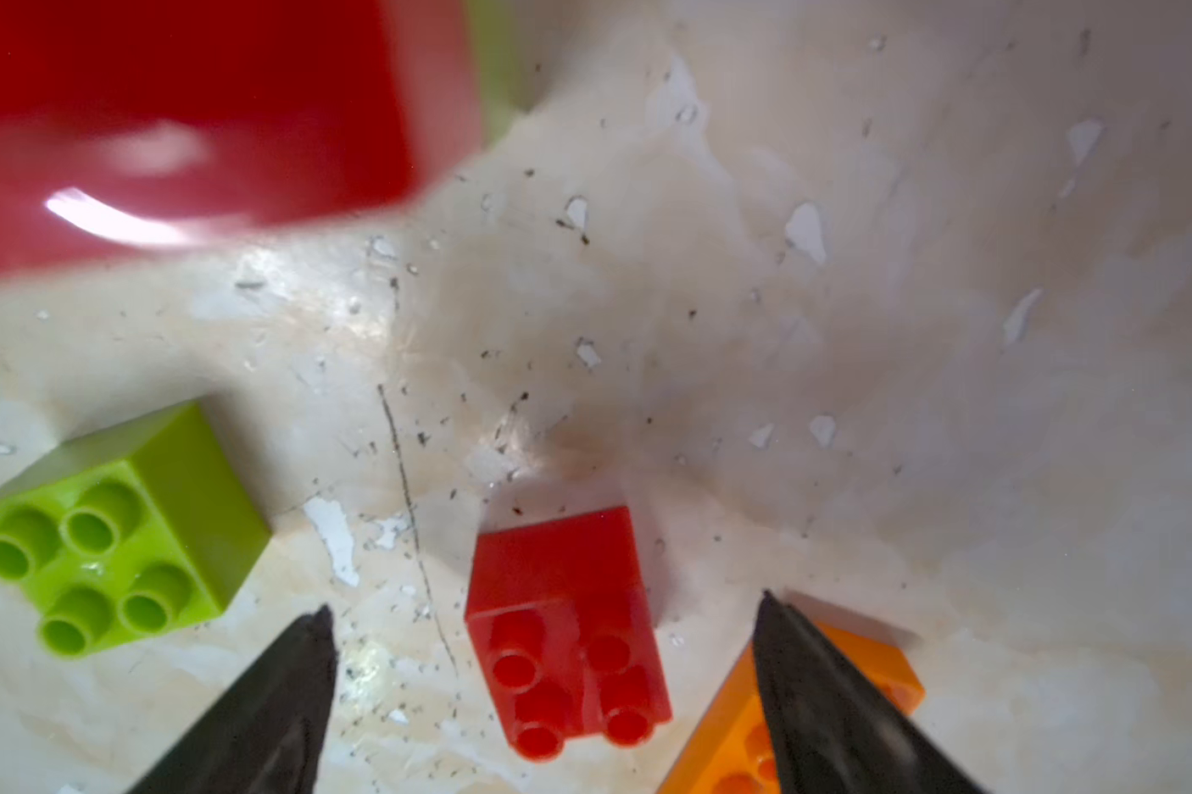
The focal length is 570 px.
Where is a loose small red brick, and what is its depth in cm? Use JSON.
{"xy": [567, 657], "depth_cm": 10.0}
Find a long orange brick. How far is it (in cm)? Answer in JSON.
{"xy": [717, 779], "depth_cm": 12.4}
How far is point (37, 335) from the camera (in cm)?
10.5
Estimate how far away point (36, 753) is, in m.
0.140
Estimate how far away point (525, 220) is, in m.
0.096
